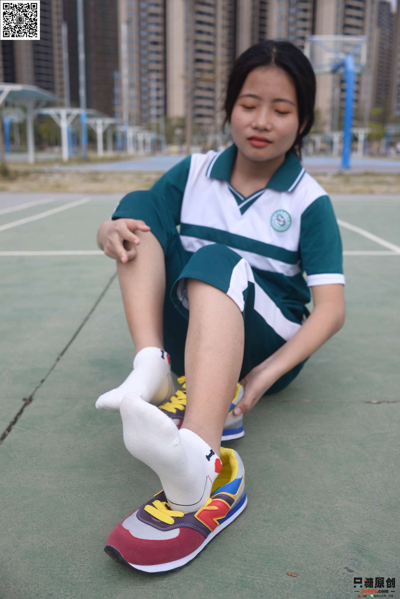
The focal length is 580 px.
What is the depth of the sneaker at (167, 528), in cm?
87.8
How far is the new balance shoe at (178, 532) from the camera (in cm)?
87.8
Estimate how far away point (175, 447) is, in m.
0.826
